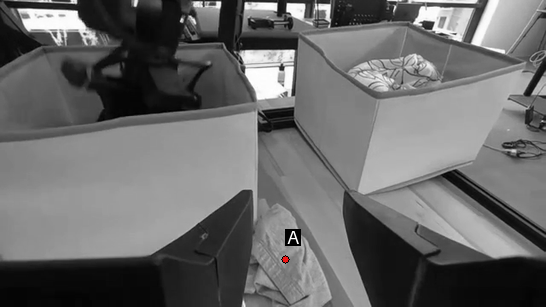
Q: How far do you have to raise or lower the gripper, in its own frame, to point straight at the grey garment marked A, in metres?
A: 0.193 m down.
